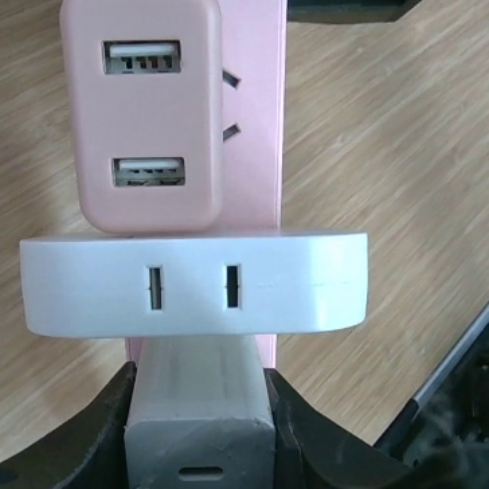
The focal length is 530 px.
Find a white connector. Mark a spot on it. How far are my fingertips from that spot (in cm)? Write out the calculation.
Where the fingertips would meet: pixel (201, 382), depth ≈ 14.9 cm
White connector: pixel (270, 281), depth ≈ 8.9 cm
Ahead = object depth - fingertip depth = 8.9 - 14.9 = -6.0 cm
Right of the fingertips ≈ 1.3 cm
Down from the fingertips ≈ -2.4 cm
Distance = √(ahead² + right² + down²) = √((-6.0)² + 1.3² + (-2.4)²) = 6.6 cm
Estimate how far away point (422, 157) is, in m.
0.354
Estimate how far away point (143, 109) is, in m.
0.090
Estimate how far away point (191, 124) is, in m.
0.091
